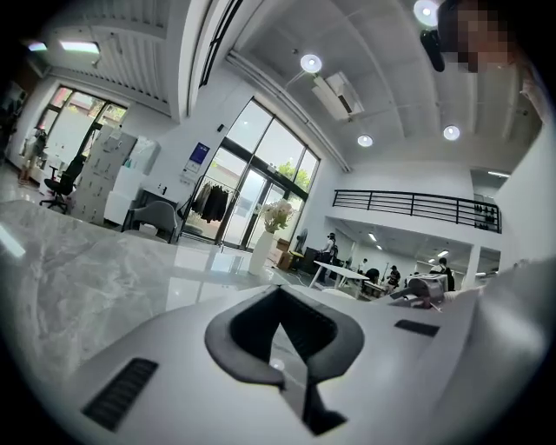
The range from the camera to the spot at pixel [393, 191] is 12.2 feet.
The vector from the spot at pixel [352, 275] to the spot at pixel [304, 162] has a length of 14.3 feet.
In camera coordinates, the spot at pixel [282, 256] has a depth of 12.2 feet.
